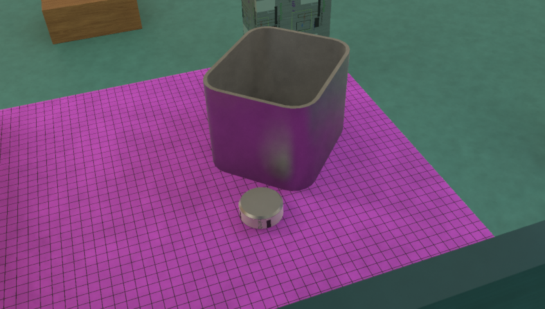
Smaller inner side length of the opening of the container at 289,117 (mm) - 222 millimeters
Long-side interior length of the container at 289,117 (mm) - 261 millimeters
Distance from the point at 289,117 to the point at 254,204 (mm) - 180 millimeters
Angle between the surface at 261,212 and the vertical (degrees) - 90 degrees
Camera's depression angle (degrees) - 41 degrees
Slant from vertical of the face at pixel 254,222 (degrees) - 0 degrees
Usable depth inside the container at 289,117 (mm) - 199 millimeters
